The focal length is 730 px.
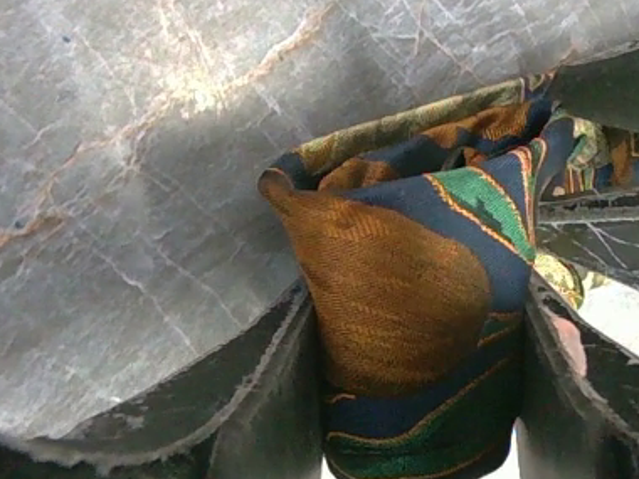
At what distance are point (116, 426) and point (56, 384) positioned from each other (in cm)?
7.1

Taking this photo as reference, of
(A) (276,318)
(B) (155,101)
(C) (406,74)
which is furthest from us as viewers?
(C) (406,74)

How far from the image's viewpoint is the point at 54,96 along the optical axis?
5.16 inches

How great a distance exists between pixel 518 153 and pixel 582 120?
0.248 feet

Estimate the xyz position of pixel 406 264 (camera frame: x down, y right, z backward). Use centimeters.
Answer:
(0.4, 1.3, -10.6)

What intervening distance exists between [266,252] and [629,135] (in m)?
0.102

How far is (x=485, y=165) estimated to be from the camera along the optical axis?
109 mm

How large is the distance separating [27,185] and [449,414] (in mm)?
81

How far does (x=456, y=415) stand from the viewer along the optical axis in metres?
0.116

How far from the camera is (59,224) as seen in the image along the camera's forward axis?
13.6 centimetres

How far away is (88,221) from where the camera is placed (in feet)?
0.455

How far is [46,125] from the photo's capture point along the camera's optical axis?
0.432 feet

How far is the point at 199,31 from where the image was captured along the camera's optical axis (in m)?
0.139

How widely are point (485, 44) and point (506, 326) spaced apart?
3.27 inches

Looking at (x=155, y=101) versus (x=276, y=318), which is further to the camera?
(x=155, y=101)

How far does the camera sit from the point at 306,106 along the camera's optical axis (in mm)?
153

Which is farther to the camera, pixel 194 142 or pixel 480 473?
pixel 194 142

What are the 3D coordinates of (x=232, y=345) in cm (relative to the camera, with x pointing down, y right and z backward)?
(1.4, -1.1, -10.4)

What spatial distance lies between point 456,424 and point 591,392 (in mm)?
39

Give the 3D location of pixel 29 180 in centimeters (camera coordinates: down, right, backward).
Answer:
(-1.0, -4.9, -13.3)

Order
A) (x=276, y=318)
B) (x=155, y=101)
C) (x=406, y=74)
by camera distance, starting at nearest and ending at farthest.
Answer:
1. (x=276, y=318)
2. (x=155, y=101)
3. (x=406, y=74)

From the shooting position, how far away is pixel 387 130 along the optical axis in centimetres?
15.5

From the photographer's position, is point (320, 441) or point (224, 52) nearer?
point (320, 441)
